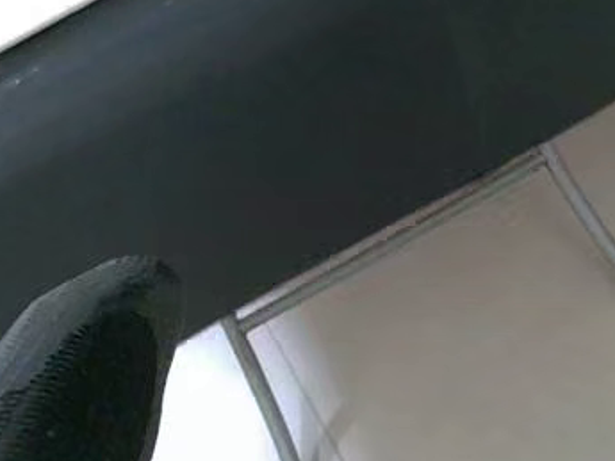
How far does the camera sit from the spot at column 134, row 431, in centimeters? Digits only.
8.6
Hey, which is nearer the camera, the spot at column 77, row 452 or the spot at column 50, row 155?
spot at column 77, row 452
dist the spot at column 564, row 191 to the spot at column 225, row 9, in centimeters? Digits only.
72.5
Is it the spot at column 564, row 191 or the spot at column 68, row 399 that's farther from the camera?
spot at column 564, row 191
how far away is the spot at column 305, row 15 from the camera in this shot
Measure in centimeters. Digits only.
25.0
